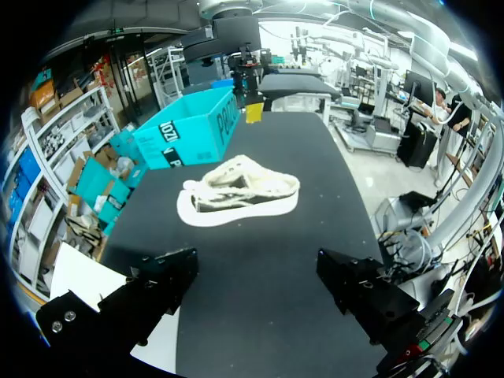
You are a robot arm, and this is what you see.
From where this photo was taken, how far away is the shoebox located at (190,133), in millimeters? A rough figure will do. The camera is 412 millimeters from the shoebox located at (190,133).
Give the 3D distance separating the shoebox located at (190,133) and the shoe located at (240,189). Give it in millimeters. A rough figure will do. Close to 259 millimeters.
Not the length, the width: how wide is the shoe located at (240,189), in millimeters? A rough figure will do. Around 121 millimeters across.
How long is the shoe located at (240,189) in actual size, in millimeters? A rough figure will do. 255 millimeters or so.
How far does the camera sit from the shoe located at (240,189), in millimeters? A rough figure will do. It's roughly 279 millimeters from the lens.
